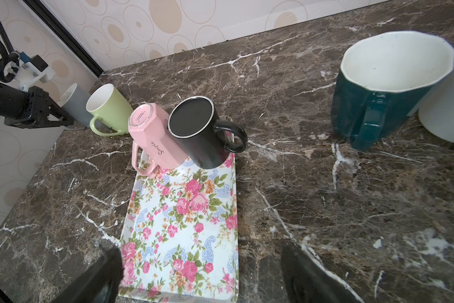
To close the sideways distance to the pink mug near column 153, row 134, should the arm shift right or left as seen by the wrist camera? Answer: Left
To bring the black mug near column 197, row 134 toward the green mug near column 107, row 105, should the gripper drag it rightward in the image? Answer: No
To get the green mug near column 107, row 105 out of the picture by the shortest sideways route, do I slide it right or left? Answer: Left
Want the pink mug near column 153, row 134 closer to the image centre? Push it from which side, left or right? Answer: Left
